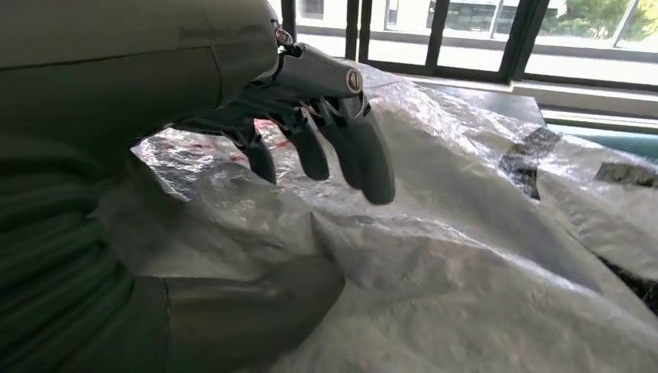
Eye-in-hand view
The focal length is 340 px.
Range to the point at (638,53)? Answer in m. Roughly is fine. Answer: About 2.0 m
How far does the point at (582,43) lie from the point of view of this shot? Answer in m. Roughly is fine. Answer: About 2.1 m
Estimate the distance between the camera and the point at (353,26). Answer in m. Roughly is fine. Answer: About 2.3 m
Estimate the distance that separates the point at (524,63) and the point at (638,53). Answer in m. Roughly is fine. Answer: About 0.6 m
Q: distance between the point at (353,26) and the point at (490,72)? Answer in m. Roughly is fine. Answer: About 1.0 m
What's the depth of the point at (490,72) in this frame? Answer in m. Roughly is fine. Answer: About 2.2 m
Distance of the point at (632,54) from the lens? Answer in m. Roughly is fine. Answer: About 2.0 m
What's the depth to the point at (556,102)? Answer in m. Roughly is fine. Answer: About 2.0 m
